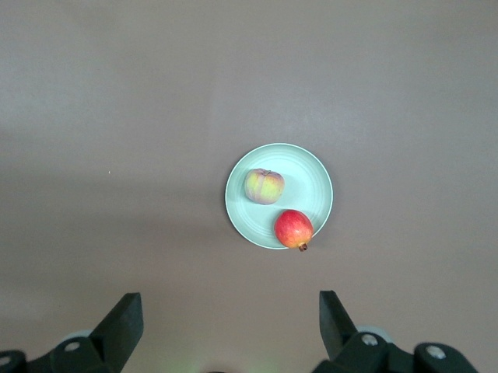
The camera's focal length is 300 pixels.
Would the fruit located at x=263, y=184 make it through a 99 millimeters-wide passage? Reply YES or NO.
YES
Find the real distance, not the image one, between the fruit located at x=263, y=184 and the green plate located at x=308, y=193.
around 122 millimeters
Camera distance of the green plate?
around 645 millimeters
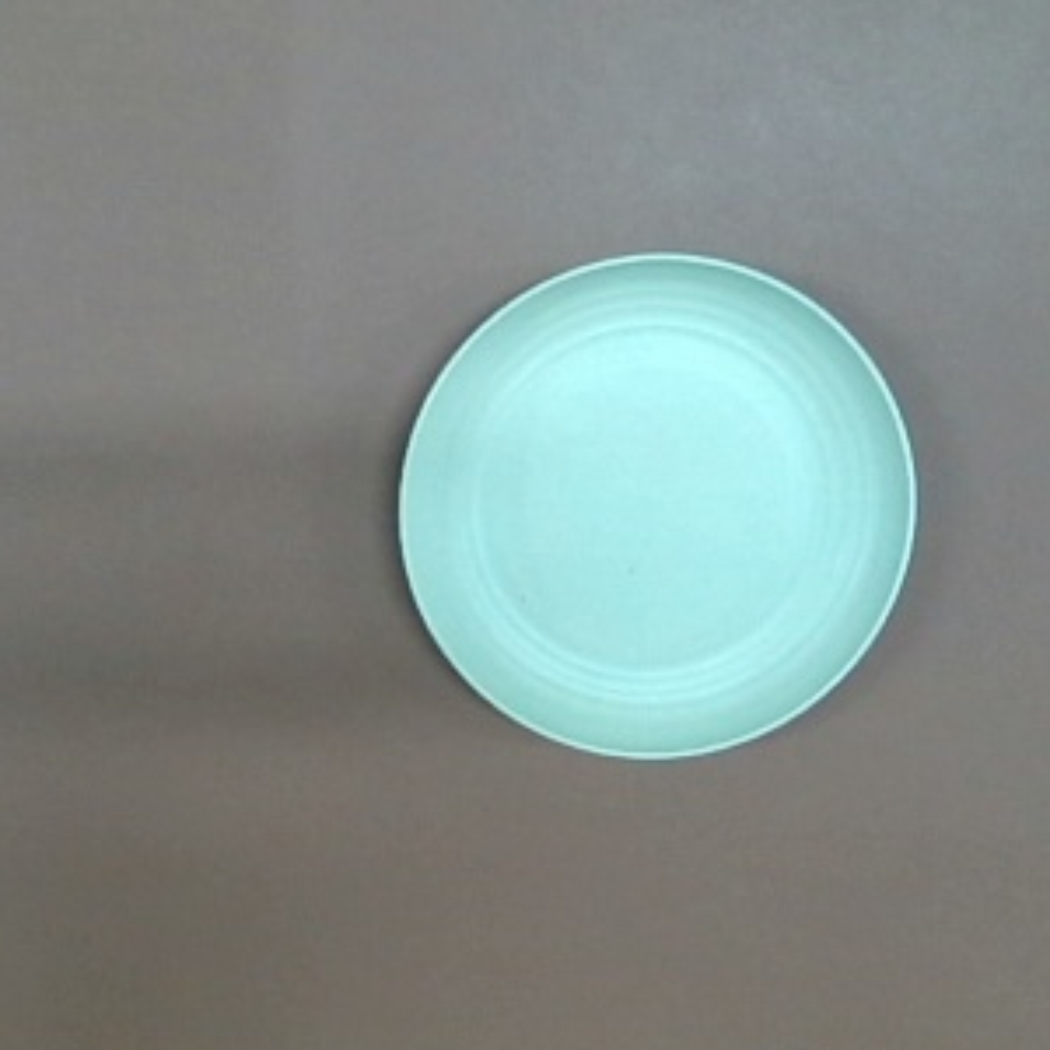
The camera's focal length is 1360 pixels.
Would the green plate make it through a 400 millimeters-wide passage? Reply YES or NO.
YES
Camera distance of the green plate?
around 608 millimeters
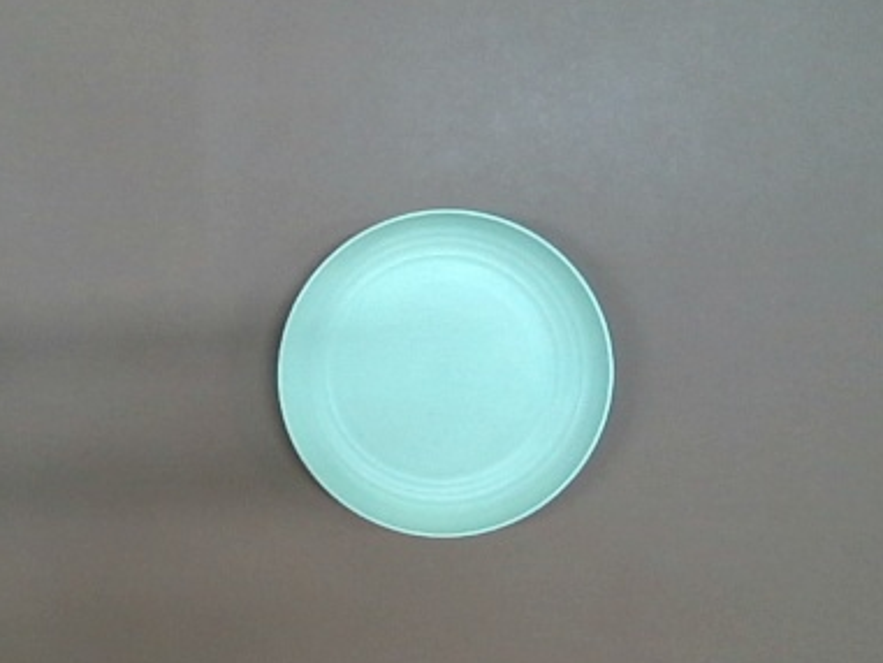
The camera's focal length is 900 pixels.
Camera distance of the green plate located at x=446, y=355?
around 616 millimeters
